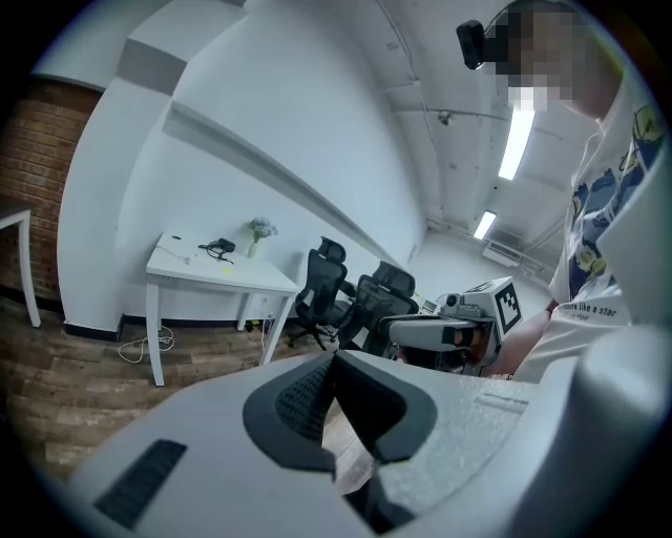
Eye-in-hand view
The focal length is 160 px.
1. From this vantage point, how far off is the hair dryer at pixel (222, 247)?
around 996 mm
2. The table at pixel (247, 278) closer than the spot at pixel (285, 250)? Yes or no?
yes
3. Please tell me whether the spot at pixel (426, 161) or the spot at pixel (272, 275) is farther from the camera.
the spot at pixel (426, 161)
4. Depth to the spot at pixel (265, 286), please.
around 816 mm
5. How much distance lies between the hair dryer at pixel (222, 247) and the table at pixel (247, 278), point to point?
around 473 mm
